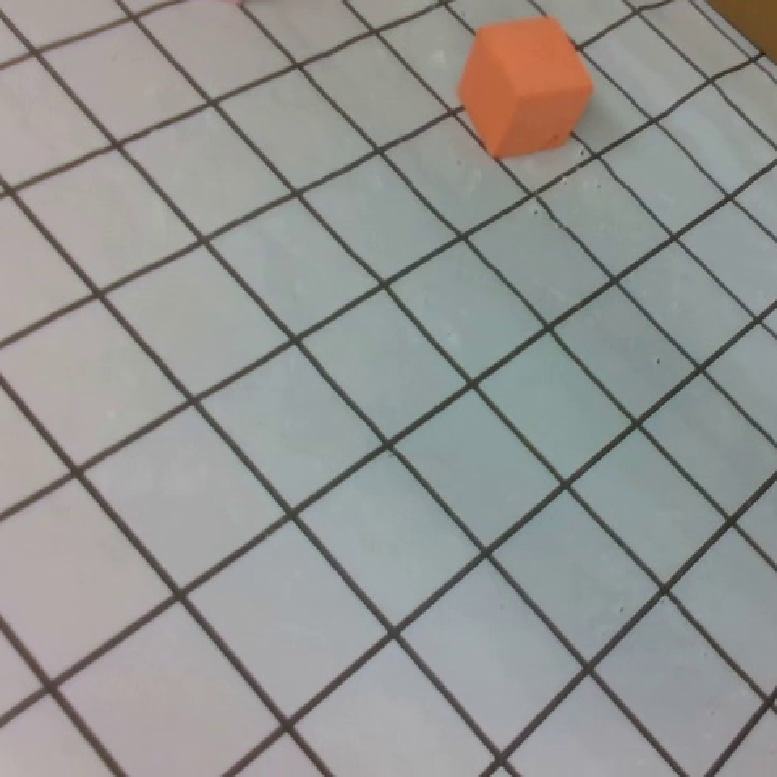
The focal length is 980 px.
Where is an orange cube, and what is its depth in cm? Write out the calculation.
Location: (525, 84)
Opposite edges: (460, 99), (587, 73)
Span in pixels = sqrt((587 - 460)^2 + (99 - 73)^2) = 130 px
Actual span: about 5.3 cm
Depth = focal length * actual span / span in pixels = 980 * 5.3 / 130 = 40.0 cm
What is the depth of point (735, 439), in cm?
36.9
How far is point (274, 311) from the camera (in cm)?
33.3
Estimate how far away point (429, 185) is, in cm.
37.9
